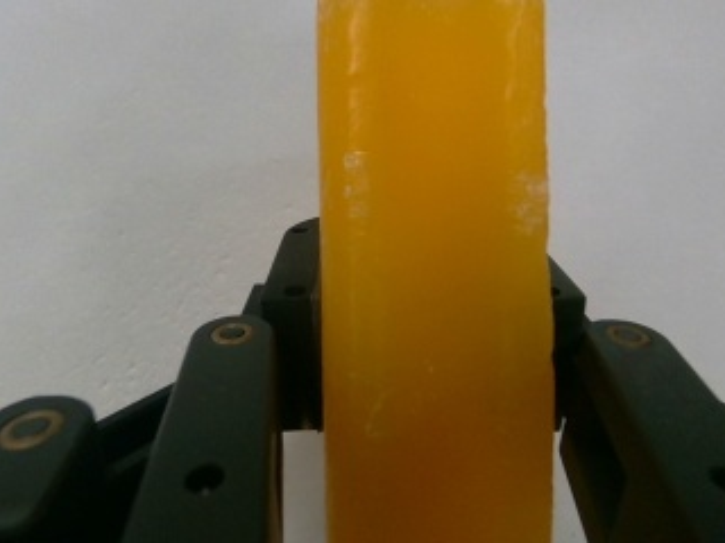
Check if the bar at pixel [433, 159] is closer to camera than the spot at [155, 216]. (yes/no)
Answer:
yes
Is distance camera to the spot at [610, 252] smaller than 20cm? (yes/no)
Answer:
yes
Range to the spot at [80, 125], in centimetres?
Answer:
14.8cm
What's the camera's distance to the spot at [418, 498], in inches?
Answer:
2.9in
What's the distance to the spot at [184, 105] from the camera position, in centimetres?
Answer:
14.9cm
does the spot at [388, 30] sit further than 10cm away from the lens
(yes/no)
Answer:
no
